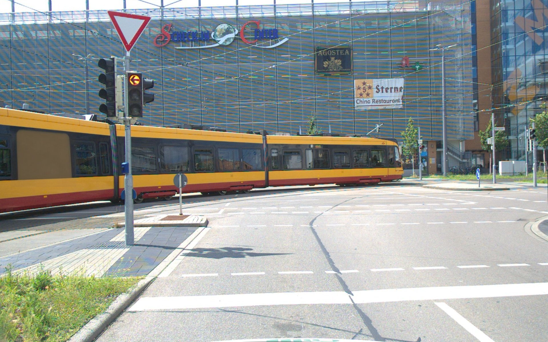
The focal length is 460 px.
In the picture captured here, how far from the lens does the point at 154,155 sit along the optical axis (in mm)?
21356

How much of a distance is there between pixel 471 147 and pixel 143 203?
61713 mm

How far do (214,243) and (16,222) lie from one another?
7.58 metres

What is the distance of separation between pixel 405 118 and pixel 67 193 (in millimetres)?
54786

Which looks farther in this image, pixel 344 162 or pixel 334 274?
pixel 344 162

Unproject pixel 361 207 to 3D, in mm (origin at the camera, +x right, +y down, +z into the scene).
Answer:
(2953, 1320, 16386)

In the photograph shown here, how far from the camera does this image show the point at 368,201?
18.5 metres

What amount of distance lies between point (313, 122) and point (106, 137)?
47.8 metres

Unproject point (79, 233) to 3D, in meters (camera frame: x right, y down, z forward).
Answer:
(-4.58, 1.43, 10.62)

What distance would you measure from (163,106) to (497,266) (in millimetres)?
61895

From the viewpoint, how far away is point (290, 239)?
378 inches

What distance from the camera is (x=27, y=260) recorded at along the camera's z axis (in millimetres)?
7576

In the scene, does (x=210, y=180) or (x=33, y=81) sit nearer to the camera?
(x=210, y=180)

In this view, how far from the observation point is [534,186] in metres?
25.4

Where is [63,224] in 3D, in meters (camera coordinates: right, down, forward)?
(-5.87, 1.46, 12.61)

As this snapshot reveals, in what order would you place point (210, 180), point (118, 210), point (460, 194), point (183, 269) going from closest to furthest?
point (183, 269) < point (118, 210) < point (460, 194) < point (210, 180)

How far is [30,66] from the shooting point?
65.3 m

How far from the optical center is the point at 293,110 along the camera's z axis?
212 ft

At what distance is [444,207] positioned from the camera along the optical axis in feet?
52.7

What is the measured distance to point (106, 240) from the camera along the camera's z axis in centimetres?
954

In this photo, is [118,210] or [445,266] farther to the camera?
[118,210]

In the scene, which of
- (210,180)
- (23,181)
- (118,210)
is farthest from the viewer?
(210,180)

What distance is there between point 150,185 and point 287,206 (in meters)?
7.34
